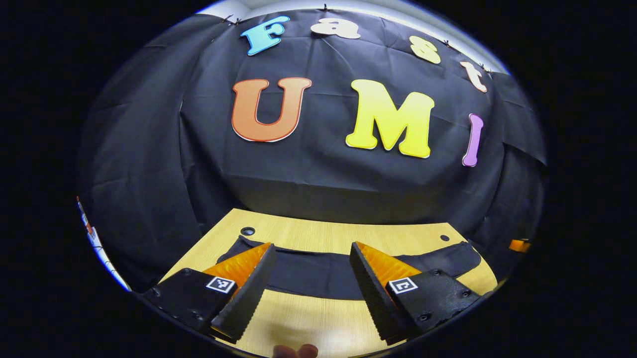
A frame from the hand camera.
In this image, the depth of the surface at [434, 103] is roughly 424 millimetres.
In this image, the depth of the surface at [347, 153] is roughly 523 millimetres.
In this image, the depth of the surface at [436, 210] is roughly 599 millimetres.
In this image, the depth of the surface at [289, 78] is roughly 449 millimetres.
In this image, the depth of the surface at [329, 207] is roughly 612 millimetres.
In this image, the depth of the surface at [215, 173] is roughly 593 millimetres.
